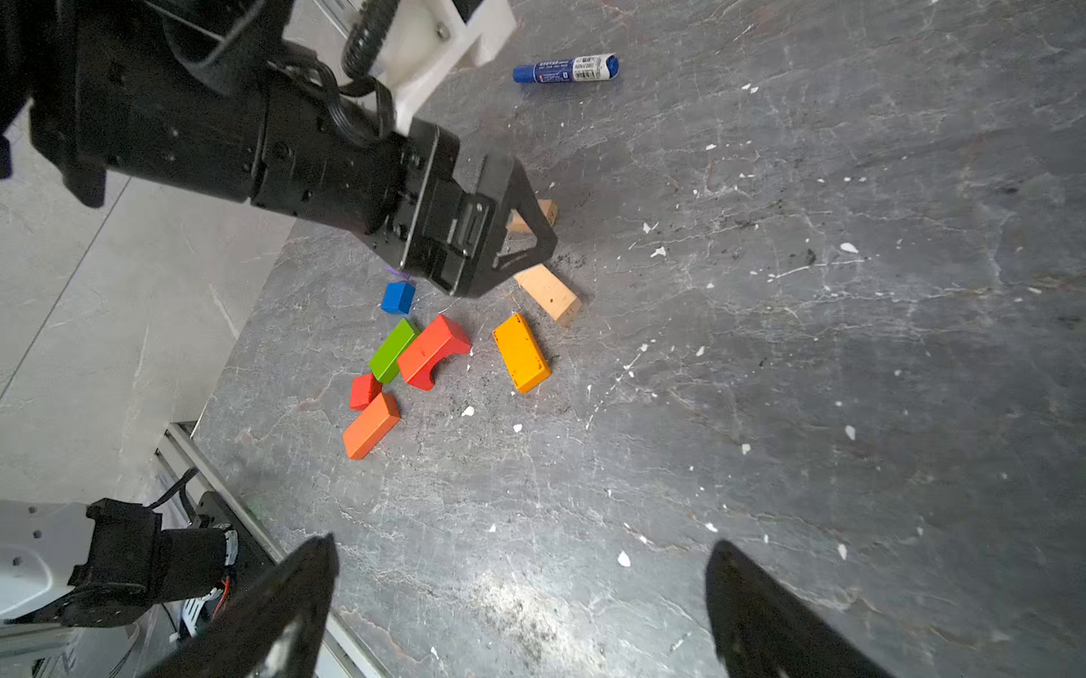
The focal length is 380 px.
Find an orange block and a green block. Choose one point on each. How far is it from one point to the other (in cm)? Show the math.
Orange block: pixel (379, 417), depth ≈ 36.4 cm
Green block: pixel (382, 363), depth ≈ 38.4 cm
Difference across the image ≈ 4.8 cm
Depth difference = 38.4 − 36.4 = 2.0 cm
Straight-line distance = √(difference across the image² + depth difference²) = √(4.8² + 2.0²) = 5.2 cm
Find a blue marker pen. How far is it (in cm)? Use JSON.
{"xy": [586, 69], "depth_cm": 37.3}
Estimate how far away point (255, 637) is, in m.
0.064
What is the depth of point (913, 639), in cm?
17.0
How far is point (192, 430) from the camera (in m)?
0.615
